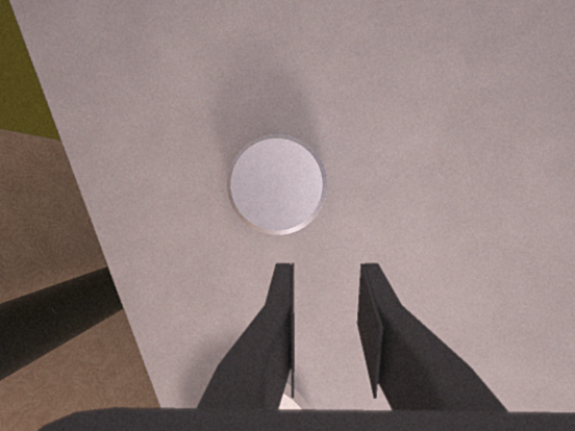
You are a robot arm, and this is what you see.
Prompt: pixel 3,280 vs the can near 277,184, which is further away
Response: pixel 3,280

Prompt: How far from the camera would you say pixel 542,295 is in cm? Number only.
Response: 40.6

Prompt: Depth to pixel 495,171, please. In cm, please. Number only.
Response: 40.3

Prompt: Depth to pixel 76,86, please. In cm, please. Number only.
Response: 43.0

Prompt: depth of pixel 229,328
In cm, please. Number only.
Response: 43.0

